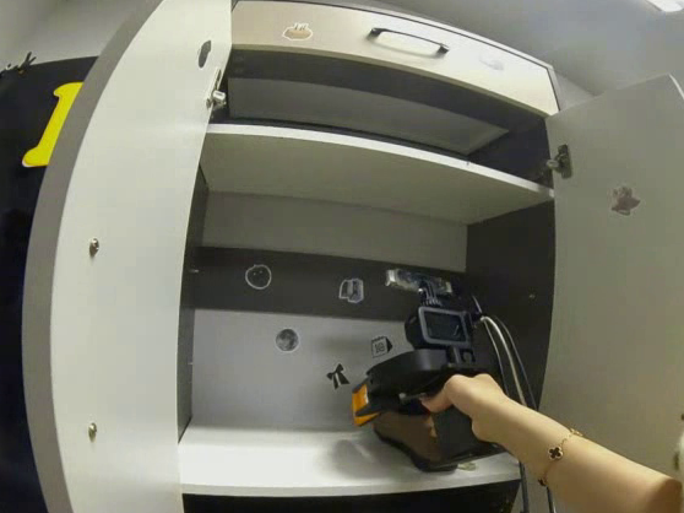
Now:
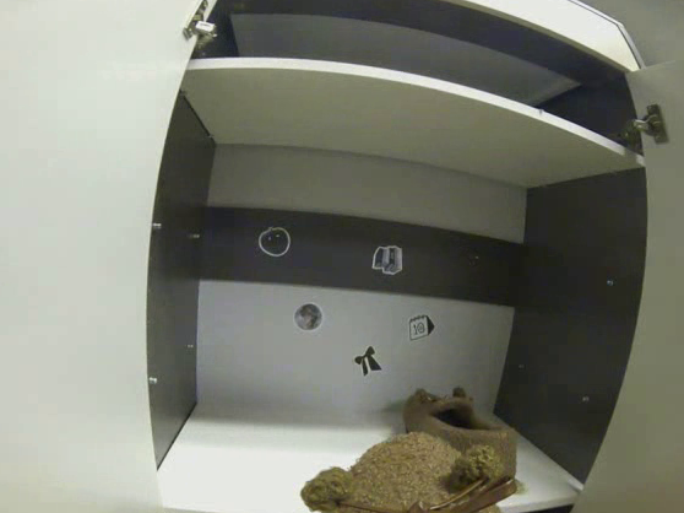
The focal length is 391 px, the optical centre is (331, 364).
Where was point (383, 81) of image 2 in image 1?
[347, 148]
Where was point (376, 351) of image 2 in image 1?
[345, 368]
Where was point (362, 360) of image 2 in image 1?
[333, 375]
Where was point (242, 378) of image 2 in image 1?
[232, 392]
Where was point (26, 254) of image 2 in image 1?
[133, 264]
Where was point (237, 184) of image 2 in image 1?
[227, 228]
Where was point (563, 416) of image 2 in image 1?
hidden
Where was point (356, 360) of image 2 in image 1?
[328, 375]
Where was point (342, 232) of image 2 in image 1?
[313, 268]
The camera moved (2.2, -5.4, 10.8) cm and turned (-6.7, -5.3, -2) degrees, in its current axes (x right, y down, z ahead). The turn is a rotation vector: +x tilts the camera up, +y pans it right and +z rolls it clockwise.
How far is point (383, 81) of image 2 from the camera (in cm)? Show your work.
In image 1: (347, 148)
Lens distortion: too large to triangulate
Depth ≈ 27.3 cm
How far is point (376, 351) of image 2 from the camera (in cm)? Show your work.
In image 1: (345, 368)
Lens distortion: small
With the camera's turn undone = (345, 368) rotated by (6.7, 5.3, 2) degrees = (382, 323)
Parallax in y = 323 - 351 = -28 px
Pixels from centre = 323 - 364 = -41 px
Depth = (focal length · move down - pixels from centre · move ahead) / parallax = (391 · (-5.4) - (-41) · 10.8) / (-28) = (-2111.4 - (-442.8)) / (-28) = -1668.6 / (-28) = 59.6 cm
